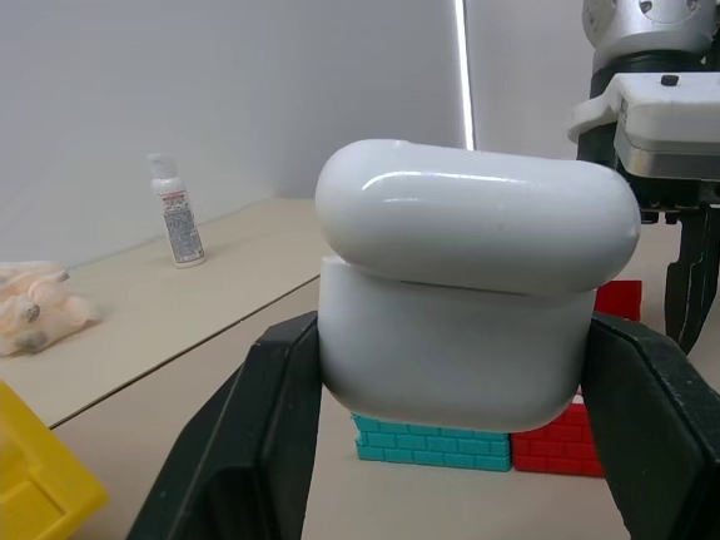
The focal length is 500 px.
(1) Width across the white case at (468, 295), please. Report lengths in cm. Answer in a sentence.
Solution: To fit around the white case at (468, 295), the fingers should spread 4.8 centimetres.
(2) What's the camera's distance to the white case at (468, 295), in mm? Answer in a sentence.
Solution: From where the picture was taken, the white case at (468, 295) is about 84 millimetres away.
